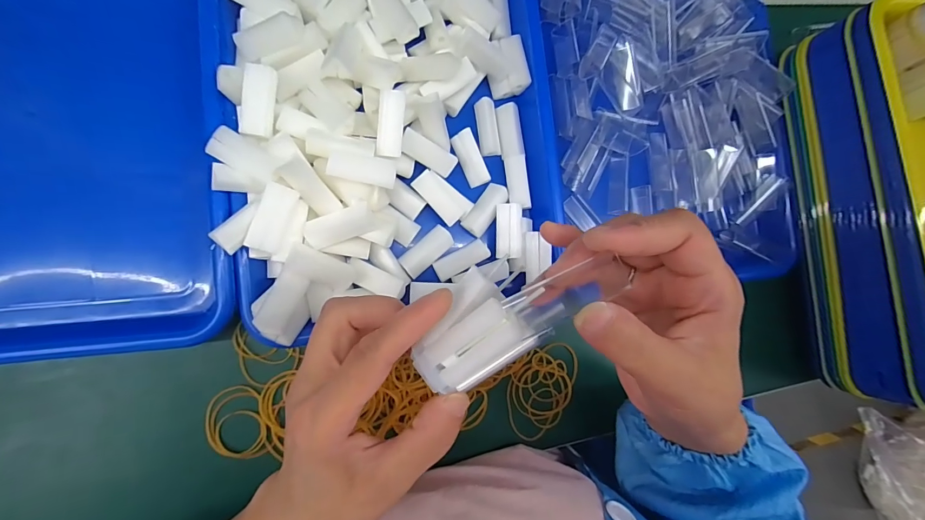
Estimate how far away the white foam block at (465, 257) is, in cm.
32.1
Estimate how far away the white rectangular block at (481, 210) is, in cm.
32.5
